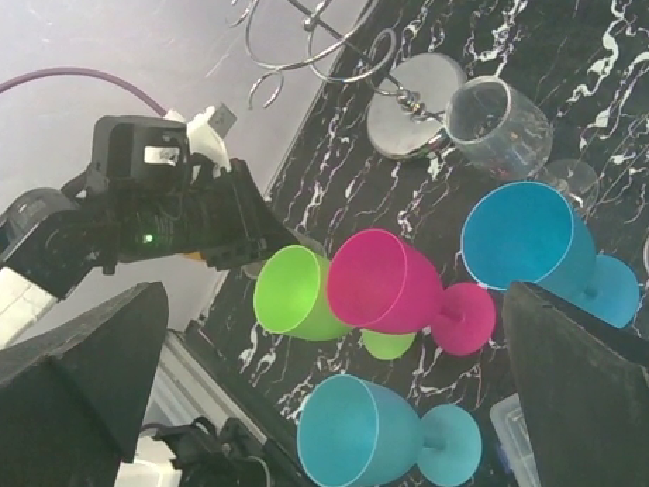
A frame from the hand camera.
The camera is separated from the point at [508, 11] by 70.3 cm.
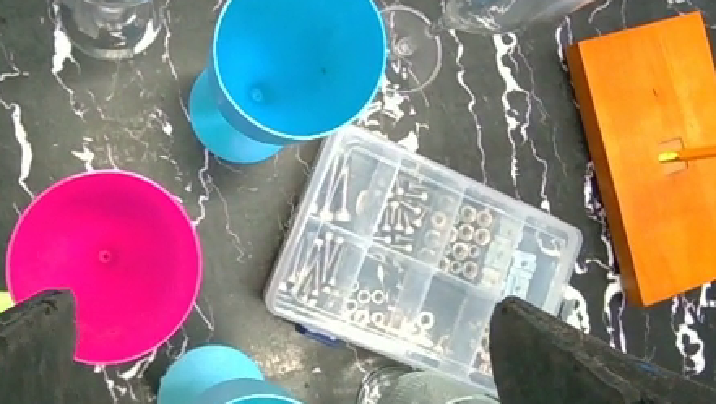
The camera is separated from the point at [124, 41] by 45.7 cm.
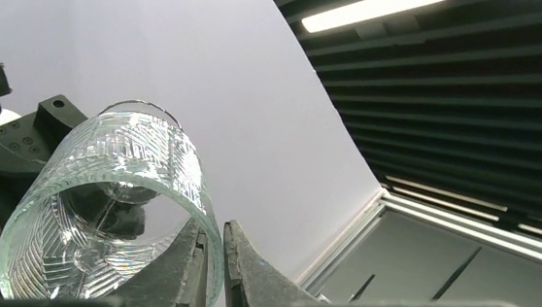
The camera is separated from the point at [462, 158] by 312.2 cm.
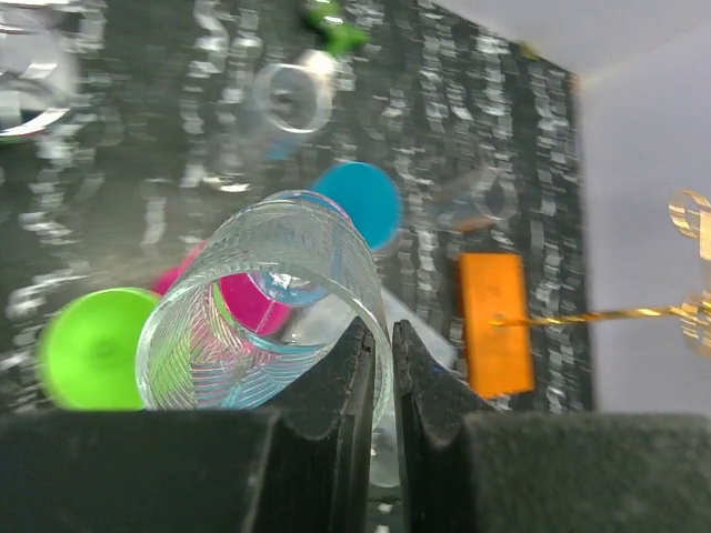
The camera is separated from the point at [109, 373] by 33.8 cm.
